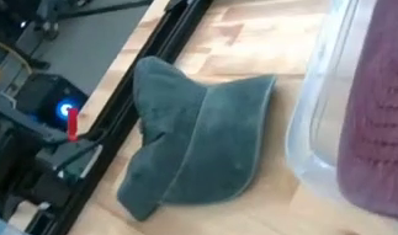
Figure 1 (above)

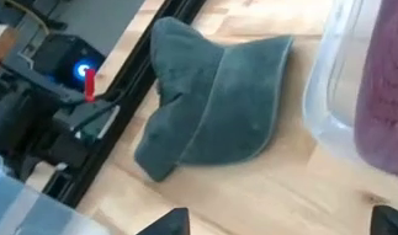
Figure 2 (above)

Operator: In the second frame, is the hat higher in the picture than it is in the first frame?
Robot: yes
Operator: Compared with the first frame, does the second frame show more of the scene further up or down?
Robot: down
